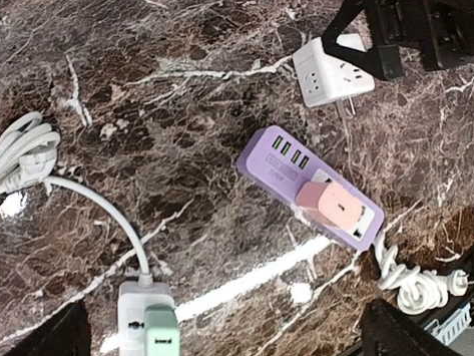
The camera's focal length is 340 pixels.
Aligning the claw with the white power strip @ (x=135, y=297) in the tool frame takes 75 millimeters left and 138 millimeters down.
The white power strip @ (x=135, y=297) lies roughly 200 millimeters from the fingertips.
